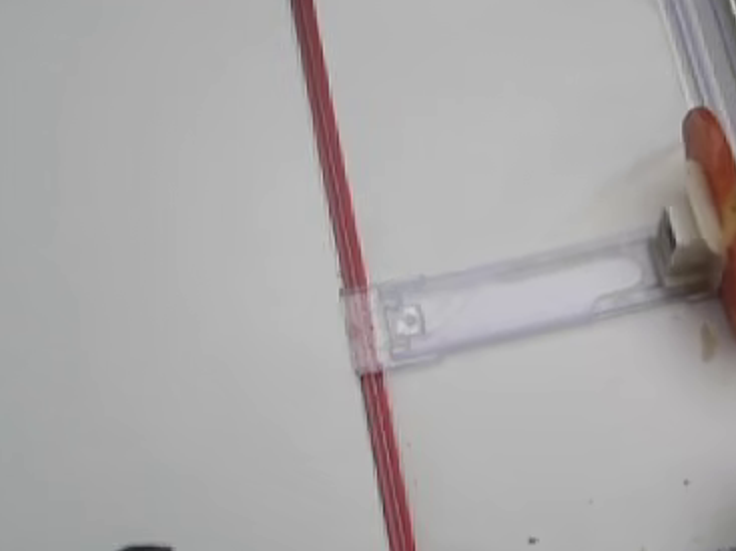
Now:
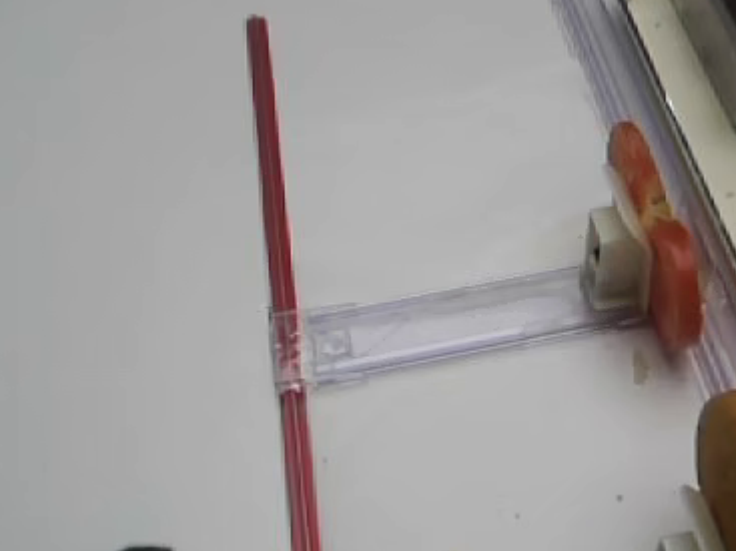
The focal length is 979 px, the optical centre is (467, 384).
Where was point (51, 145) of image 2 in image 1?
[89, 72]
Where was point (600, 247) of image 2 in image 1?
[675, 241]
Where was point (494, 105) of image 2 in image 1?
[555, 15]
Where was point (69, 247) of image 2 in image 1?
[131, 203]
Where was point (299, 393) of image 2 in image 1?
[378, 375]
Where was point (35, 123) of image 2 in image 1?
[67, 43]
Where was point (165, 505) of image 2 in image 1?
[268, 490]
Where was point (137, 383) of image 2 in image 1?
[223, 361]
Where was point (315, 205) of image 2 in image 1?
[374, 150]
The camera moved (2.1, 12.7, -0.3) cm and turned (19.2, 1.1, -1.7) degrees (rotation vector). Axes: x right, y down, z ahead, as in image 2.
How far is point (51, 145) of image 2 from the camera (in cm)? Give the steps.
Match in image 1: (89, 72)
Lens distortion: small
Without the rotation = (89, 72) rotated by (-19.2, -1.1, 1.7) degrees = (91, 398)
Shift in y = 398 - 145 = 253 px
Pixels from centre = 398 - 384 = 14 px
Depth = (focal length * move down - pixels from centre * move ahead) / shift = (979 * 12.7 - 14 * (-0.3)) / 253 = (12433.3 - (-4.2)) / 253 = 12437.5 / 253 = 49.2 cm
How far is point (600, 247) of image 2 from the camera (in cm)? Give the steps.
Match in image 1: (675, 241)
Lens distortion: small
Without the rotation = (675, 241) rotated by (-19.2, -1.1, 1.7) degrees = (656, 578)
Shift in y = 578 - 247 = 331 px
Pixels from centre = 578 - 384 = 194 px
Depth = (focal length * move down - pixels from centre * move ahead) / shift = (979 * 12.7 - 194 * (-0.3)) / 331 = (12433.3 - (-58.2)) / 331 = 12491.5 / 331 = 37.7 cm
